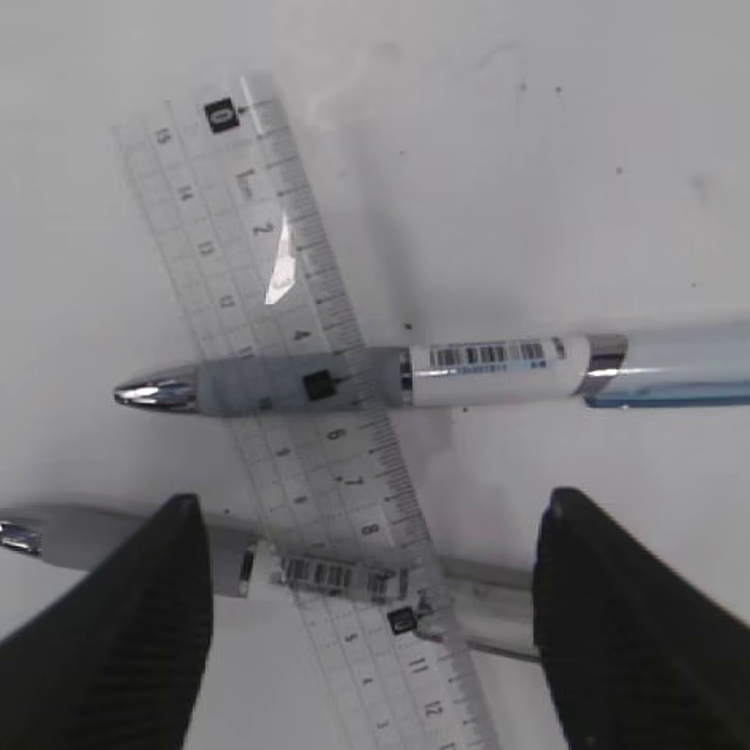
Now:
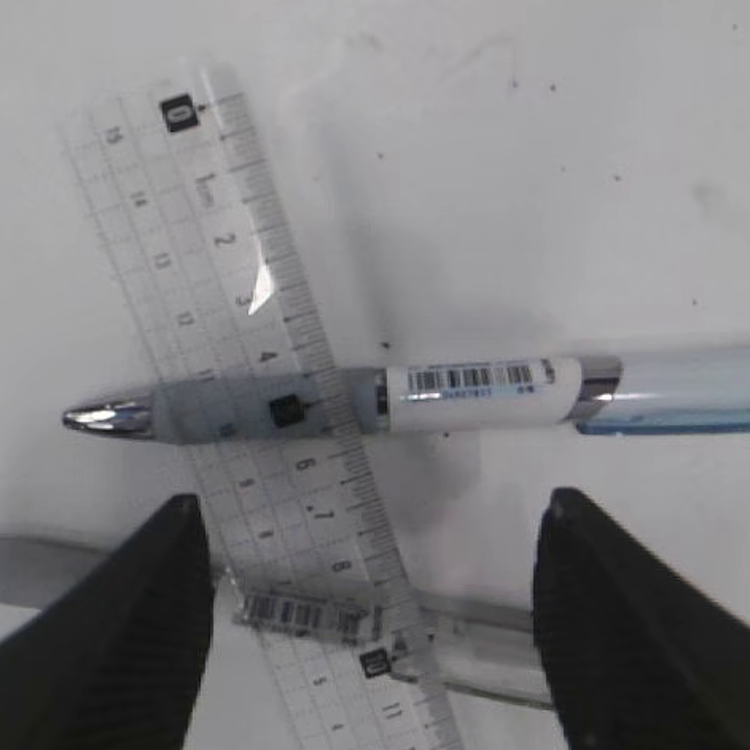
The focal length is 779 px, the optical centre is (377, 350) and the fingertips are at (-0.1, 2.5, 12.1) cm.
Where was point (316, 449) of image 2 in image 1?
[345, 421]
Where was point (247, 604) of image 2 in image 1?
[283, 565]
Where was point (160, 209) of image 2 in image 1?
[204, 202]
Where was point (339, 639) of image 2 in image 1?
[369, 598]
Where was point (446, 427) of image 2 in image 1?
[465, 402]
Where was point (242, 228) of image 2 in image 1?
[279, 218]
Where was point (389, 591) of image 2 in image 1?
[414, 553]
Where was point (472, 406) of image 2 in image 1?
[489, 381]
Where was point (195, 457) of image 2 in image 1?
[235, 429]
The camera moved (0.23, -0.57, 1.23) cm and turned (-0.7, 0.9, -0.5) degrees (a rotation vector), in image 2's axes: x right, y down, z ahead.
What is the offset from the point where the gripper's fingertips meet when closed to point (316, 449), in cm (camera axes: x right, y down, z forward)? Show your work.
Same point in image 1: (345, 421)
Lens distortion: small
With the camera's turn undone = (345, 421) rotated by (0.7, -0.9, 0.5) degrees = (332, 411)
Parallax in y = 411 - 449 = -38 px
Pixels from centre = 411 - 350 = 61 px
Depth = (focal length · move down - pixels from centre · move ahead) / parallax = (779 · (-0.57) - 61 · 1.23) / (-38) = (-444.03 - 75.03) / (-38) = -519.06 / (-38) = 13.7 cm
Right of the camera = (x - centre x) · depth / focal length = (316 - 377) · 13.7 / 779 = -1.1 cm
Down from the camera = (y - centre y) · depth / focal length = (449 - 350) · 13.7 / 779 = 1.7 cm
Offset = (right, down, depth) - fingertips = (-1.1, 1.7, 13.7) - (-0.1, 2.5, 12.1) = (-1.0, -0.8, 1.6) cm
Would the fingertips close on that exact spot? no
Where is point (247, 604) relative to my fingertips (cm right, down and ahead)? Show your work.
Same point in image 1: (283, 565)
Lens distortion: small
With the camera's turn undone = (283, 565) rotated by (0.7, -0.9, 0.5) degrees = (269, 554)
Parallax in y = 554 - 604 = -50 px
Pixels from centre = 554 - 350 = 204 px
Depth = (focal length · move down - pixels from centre · move ahead) / parallax = (779 · (-0.57) - 204 · 1.23) / (-50) = (-444.03 - 250.92) / (-50) = -694.95 / (-50) = 13.9 cm
Right of the camera = (x - centre x) · depth / focal length = (247 - 377) · 13.9 / 779 = -2.3 cm
Down from the camera = (y - centre y) · depth / focal length = (604 - 350) · 13.9 / 779 = 4.5 cm
Offset = (right, down, depth) - fingertips = (-2.3, 4.5, 13.9) - (-0.1, 2.5, 12.1) = (-2.2, 2.0, 1.8) cm
Would the fingertips close on that exact spot? no
